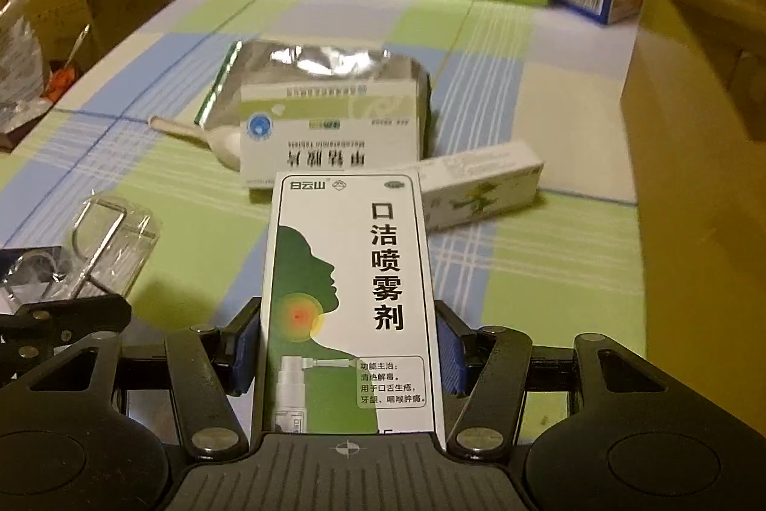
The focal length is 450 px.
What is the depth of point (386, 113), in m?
0.29
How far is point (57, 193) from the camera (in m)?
0.35
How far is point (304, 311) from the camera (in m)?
0.13
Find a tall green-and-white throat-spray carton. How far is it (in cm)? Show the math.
Location: (348, 295)
Endpoints: (261, 313), (433, 306)
Apparent span = √((433 − 261)² + (313 − 306)²) = 172 px
Physical span ≈ 5.0 cm
Distance from the camera = focal length × physical span / apparent span = 450 × 5.0 / 172 = 13.1 cm
